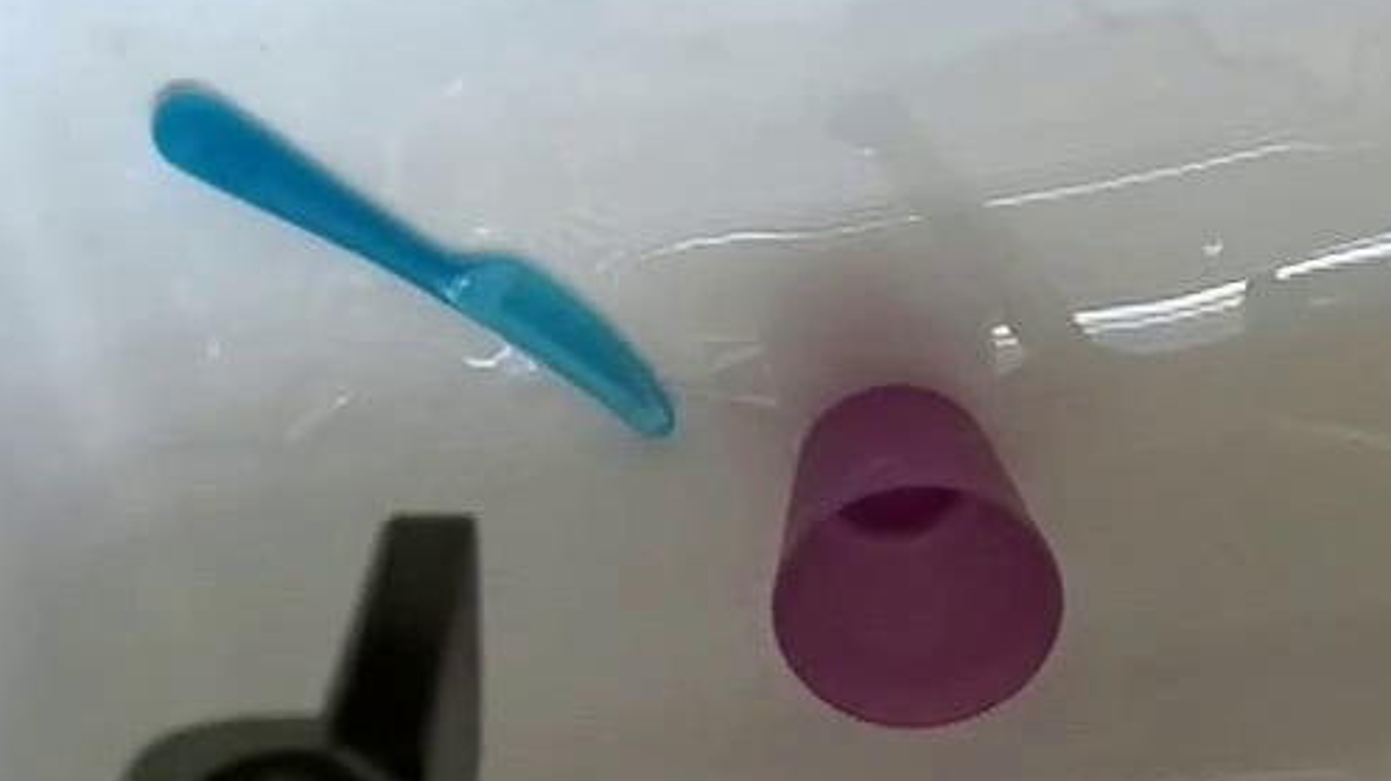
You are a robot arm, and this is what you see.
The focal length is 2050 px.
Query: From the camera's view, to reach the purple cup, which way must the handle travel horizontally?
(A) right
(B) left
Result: A
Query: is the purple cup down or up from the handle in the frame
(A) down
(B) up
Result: A
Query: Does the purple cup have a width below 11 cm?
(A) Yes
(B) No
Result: A
